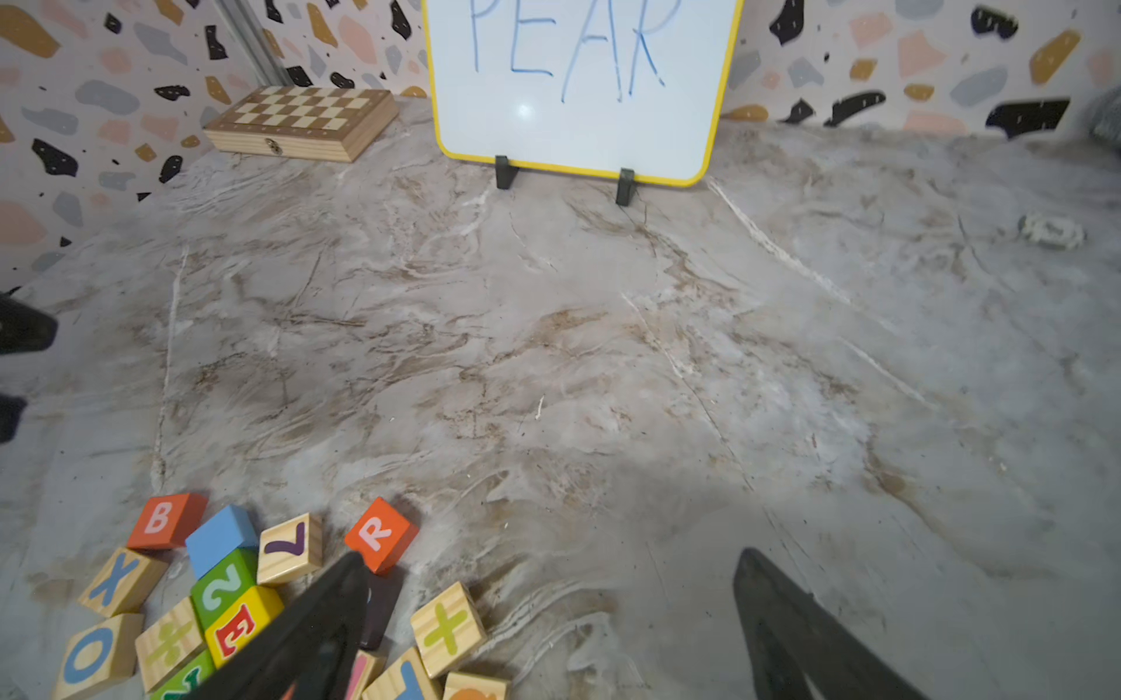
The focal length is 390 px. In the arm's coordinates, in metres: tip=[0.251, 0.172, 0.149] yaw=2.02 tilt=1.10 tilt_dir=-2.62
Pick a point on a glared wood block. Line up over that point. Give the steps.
Glared wood block: pixel (449, 630)
Where the gripper would land: (594, 619)
Gap right in the image ≈ -0.073 m
Gap up in the image ≈ -0.006 m
Image right, in the arm's axes = (cos(yaw), sin(yaw)) = (cos(2.02), sin(2.02)) = (-0.434, 0.901)
Image up, in the arm's axes = (-sin(yaw), cos(yaw)) = (-0.901, -0.434)
Move = gap right × image right + gap up × image up = -0.073 × (-0.434, 0.901) + (-0.006) × (-0.901, -0.434) = (0.037, -0.063) m
Goal = tip + move = (0.251, 0.172) + (0.037, -0.063) = (0.288, 0.109) m
Length of the move = √(0.037² + (-0.063)²) = 0.073 m
Lined up before the move (within 0.02 m)? 0.073 ≥ 0.02, so no
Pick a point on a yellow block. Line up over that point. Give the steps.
Yellow block: pixel (258, 606)
Where the gripper would land: (594, 619)
Gap right in the image ≈ -0.181 m
Gap up in the image ≈ 0.004 m
Image right, in the arm's axes = (cos(yaw), sin(yaw)) = (cos(2.02), sin(2.02)) = (-0.434, 0.901)
Image up, in the arm's axes = (-sin(yaw), cos(yaw)) = (-0.901, -0.434)
Move = gap right × image right + gap up × image up = -0.181 × (-0.434, 0.901) + 0.004 × (-0.901, -0.434) = (0.075, -0.165) m
Goal = tip + move = (0.251, 0.172) + (0.075, -0.165) = (0.326, 0.007) m
Length of the move = √(0.075² + (-0.165)²) = 0.181 m
Lined up before the move (within 0.02 m)? 0.181 ≥ 0.02, so no
